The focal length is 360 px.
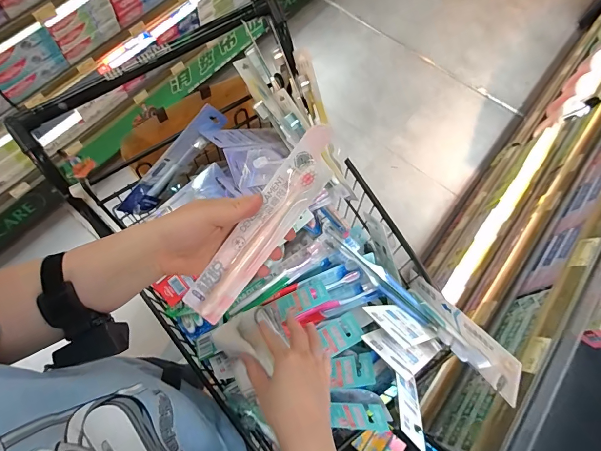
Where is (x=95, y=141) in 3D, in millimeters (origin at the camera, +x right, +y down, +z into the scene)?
(-916, -374, 1500)

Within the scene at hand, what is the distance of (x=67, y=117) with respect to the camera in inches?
53.07

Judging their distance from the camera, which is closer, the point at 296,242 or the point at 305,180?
the point at 305,180

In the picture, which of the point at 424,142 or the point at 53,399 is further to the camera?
the point at 424,142

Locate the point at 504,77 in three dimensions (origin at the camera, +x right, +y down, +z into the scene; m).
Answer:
(1.189, -0.877, 2.240)

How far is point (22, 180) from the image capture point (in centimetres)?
132.0

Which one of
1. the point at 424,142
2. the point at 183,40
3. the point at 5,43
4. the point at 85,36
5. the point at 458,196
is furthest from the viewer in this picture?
the point at 424,142

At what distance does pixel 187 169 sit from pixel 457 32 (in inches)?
94.55

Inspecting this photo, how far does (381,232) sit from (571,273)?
0.36m

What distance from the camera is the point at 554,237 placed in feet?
2.76

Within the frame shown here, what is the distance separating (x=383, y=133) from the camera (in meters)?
1.99

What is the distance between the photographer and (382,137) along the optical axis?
6.490 feet

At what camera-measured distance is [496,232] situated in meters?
1.21

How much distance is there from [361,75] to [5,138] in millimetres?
1794

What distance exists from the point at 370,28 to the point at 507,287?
1.99 meters

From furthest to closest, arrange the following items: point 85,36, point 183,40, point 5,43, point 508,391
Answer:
point 85,36
point 5,43
point 183,40
point 508,391

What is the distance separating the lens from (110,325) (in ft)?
1.10

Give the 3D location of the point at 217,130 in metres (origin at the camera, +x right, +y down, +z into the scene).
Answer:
(-0.145, -0.165, 0.603)

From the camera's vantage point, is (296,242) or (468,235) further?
(468,235)

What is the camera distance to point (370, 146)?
6.384 feet

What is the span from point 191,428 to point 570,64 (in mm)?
2317

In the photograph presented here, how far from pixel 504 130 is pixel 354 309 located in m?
1.86

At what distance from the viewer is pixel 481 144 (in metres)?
1.97
